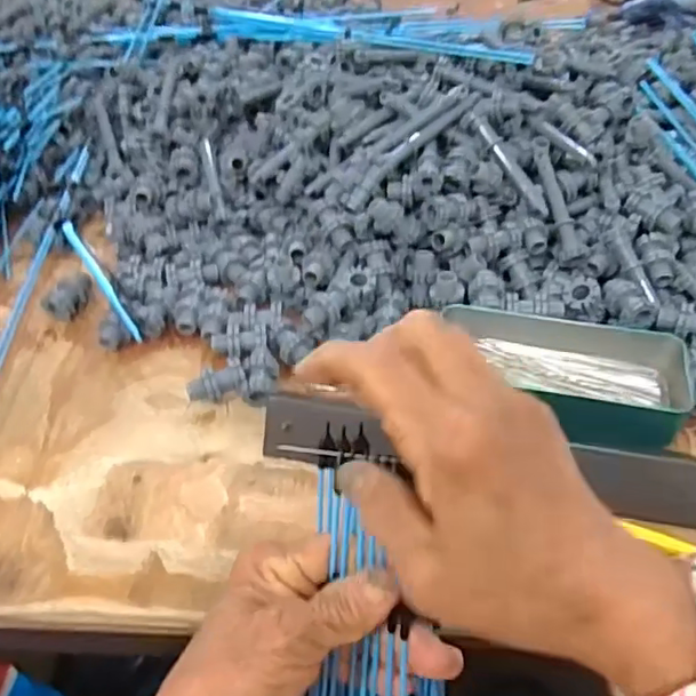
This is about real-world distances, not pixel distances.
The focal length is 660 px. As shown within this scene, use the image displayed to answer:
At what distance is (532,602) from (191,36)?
0.64m

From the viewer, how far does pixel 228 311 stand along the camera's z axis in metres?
0.47

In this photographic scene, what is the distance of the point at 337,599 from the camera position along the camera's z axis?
0.27m

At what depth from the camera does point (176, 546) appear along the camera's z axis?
14.42 inches

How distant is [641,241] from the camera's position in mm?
474

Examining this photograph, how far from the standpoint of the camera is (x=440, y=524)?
203mm

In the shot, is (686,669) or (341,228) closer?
(686,669)

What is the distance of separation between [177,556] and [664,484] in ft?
0.90

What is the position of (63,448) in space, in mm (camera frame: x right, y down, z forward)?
(-177, 63, 414)

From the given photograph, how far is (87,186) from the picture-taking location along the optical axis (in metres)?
0.57

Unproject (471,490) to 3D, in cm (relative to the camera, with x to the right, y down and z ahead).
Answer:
(3.8, 4.4, 20.3)

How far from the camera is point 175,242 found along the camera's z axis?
1.684 ft

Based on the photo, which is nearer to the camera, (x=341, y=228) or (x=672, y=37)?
(x=341, y=228)

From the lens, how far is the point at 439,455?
20.4cm

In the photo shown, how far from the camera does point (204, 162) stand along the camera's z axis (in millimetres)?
557

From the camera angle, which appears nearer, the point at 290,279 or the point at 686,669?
the point at 686,669

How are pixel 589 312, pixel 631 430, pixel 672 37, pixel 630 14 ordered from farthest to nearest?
pixel 630 14 → pixel 672 37 → pixel 589 312 → pixel 631 430

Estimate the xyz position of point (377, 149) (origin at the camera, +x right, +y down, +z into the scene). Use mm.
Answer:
(23, -154, 508)

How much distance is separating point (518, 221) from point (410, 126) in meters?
0.11

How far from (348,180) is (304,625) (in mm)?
335

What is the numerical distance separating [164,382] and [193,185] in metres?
0.20

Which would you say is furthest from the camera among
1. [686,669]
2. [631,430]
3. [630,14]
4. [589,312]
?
[630,14]

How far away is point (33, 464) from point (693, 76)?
643 mm
